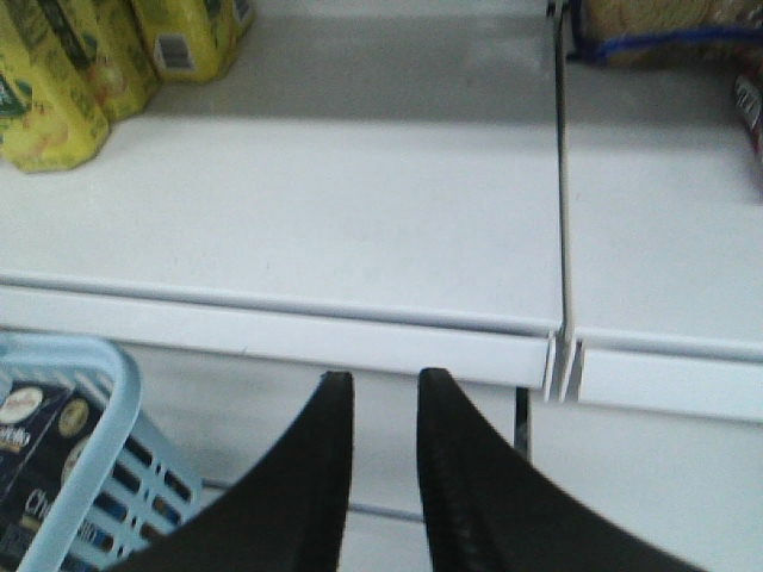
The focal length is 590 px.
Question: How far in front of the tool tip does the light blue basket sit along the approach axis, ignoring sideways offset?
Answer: 19.0 cm.

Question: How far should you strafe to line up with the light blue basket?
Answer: Left by 13.4 cm.

